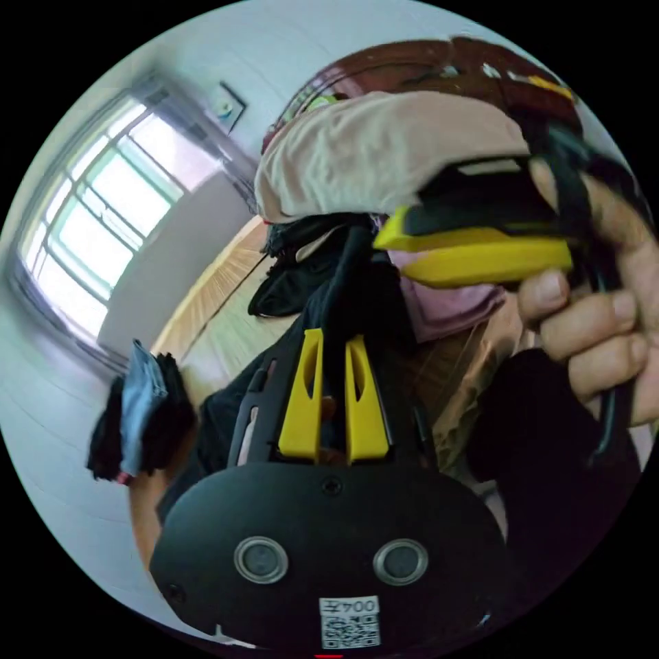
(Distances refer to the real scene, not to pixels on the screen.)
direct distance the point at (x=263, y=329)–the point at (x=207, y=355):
28 cm.
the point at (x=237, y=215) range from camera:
194 cm.
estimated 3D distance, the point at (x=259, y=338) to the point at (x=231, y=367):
11 cm.
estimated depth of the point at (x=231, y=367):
46 cm.
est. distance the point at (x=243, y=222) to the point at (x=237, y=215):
12 cm.
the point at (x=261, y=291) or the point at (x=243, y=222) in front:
The point at (x=261, y=291).
